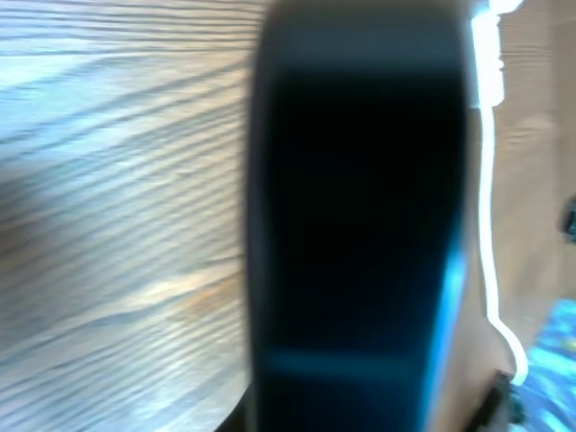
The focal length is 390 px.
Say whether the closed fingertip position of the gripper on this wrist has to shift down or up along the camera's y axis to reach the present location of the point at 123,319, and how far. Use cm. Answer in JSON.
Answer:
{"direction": "down", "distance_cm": 2.1}

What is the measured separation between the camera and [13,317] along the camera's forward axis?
17.7 centimetres

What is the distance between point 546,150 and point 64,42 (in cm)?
82.9

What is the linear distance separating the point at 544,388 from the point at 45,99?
1190 mm

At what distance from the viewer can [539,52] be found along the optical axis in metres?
0.69

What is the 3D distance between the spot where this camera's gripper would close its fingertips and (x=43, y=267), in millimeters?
146

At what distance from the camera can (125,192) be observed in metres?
0.21

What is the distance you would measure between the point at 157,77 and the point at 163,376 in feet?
0.55

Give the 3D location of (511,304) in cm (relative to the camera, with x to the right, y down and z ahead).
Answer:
(37.4, 14.7, 63.3)

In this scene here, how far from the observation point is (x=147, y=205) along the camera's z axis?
216mm

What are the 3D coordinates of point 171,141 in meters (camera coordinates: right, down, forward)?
(-0.066, -0.042, 0.224)

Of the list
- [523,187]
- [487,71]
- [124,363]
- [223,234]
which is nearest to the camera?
[124,363]

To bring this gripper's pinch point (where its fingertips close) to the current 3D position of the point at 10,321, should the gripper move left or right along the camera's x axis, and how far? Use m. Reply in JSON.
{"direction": "left", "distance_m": 0.125}

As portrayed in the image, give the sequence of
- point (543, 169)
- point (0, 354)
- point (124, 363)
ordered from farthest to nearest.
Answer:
point (543, 169), point (124, 363), point (0, 354)

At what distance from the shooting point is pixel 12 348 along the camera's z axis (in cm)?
17.7

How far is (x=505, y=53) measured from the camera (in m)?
0.58

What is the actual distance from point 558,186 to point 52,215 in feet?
3.09

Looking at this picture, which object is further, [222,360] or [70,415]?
[222,360]

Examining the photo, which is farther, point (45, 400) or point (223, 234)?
point (223, 234)

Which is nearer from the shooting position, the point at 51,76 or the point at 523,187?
the point at 51,76

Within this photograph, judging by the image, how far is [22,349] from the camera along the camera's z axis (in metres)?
0.18

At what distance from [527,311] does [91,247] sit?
0.75 metres

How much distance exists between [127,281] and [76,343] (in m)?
0.04

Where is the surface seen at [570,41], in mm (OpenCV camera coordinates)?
(569, -351, 756)

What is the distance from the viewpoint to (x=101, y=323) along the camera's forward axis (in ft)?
0.66

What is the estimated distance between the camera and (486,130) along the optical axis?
0.53 metres

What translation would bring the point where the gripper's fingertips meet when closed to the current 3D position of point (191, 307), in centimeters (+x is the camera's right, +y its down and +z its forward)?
(-6.0, 2.1, 14.1)
